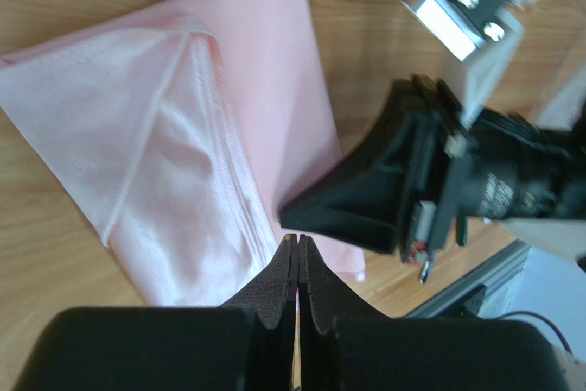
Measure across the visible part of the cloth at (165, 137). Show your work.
Real size ≈ 16.6 cm
Opposite edges: (77, 204), (311, 27)
Apparent size = √((311 − 77)² + (204 − 27)²) = 293 px
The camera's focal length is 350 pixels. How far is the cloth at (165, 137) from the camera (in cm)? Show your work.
Distance from the camera = focal length × real size / apparent size = 350 × 16.6 / 293 = 19.8 cm
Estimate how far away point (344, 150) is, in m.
0.278
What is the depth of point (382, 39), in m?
0.259
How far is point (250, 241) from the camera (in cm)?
24.9
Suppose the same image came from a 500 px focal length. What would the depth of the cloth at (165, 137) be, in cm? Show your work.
Distance from the camera = focal length × real size / apparent size = 500 × 16.6 / 293 = 28.3 cm
